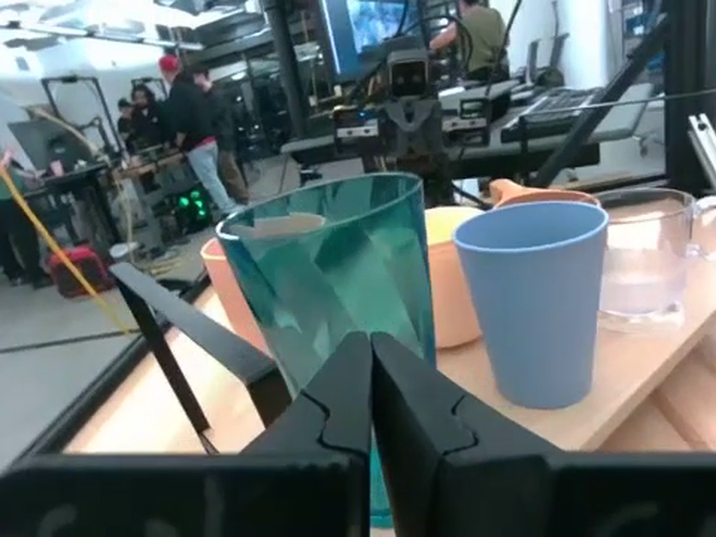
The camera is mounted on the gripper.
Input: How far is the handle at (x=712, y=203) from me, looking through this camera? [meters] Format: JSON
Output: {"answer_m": 0.314}
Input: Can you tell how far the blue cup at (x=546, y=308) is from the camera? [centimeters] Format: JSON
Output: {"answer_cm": 24.9}
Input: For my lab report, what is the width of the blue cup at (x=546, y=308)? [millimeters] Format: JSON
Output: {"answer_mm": 64}
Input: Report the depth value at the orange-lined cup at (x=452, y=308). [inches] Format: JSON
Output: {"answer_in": 13.7}
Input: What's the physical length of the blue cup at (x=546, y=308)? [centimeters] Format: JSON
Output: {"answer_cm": 12.4}
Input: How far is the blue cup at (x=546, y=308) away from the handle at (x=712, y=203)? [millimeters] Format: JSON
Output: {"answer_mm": 167}
